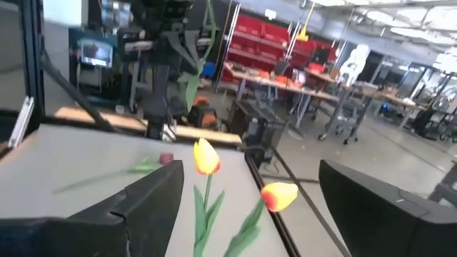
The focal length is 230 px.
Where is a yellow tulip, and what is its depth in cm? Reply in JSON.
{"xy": [205, 154], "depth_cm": 30.7}
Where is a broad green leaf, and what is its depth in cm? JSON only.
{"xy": [201, 220], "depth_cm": 30.8}
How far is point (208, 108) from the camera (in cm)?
211.4
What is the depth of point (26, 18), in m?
0.602
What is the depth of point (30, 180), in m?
0.547
